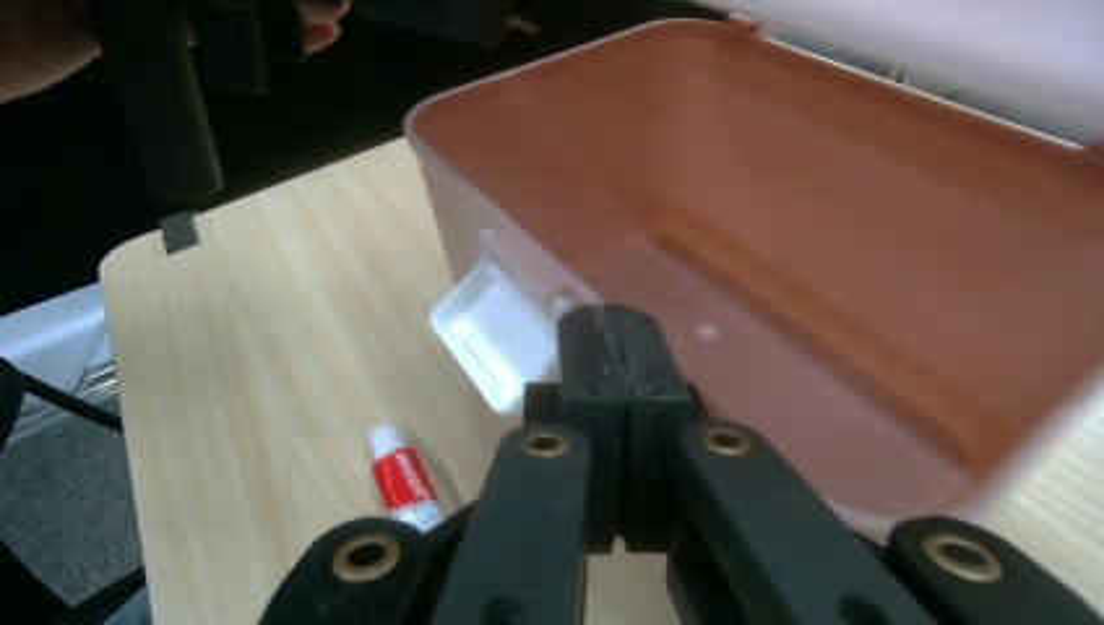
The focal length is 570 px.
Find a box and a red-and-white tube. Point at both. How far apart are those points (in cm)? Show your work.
Box: at (850, 233), depth ≈ 25.1 cm
Red-and-white tube: at (399, 475), depth ≈ 23.2 cm
Gap in the image plane ≈ 22.0 cm
Depth gap = 25.1 - 23.2 = 1.9 cm
Straight-line distance = √(gap in the image plane² + depth gap²) = √(22.0² + 1.9²) = 22.1 cm
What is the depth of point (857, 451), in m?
0.245
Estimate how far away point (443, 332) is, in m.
0.175
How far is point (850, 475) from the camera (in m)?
0.238
